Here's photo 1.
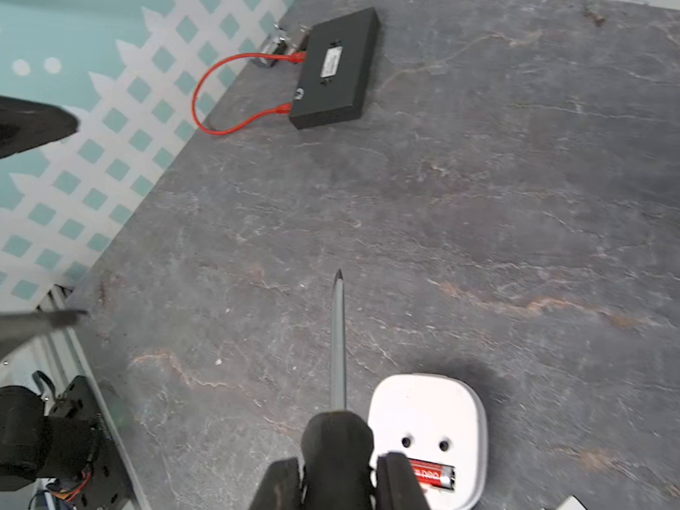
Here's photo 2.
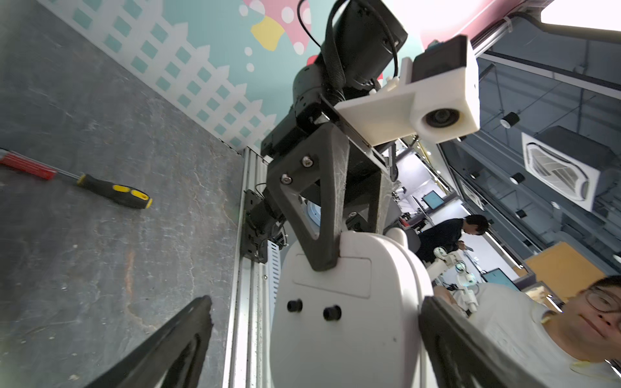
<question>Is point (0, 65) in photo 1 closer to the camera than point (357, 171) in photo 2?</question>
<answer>no</answer>
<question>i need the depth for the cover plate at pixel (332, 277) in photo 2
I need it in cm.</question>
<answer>11.8</answer>
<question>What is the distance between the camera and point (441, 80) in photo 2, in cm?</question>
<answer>12.6</answer>
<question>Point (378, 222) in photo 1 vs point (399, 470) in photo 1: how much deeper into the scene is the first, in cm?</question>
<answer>39.6</answer>
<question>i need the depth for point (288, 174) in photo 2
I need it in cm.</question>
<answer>16.2</answer>
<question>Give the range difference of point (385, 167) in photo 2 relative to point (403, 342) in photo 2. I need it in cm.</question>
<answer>10.8</answer>
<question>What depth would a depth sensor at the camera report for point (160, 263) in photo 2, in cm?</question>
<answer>32.6</answer>
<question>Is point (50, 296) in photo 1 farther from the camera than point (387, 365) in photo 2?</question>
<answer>yes</answer>
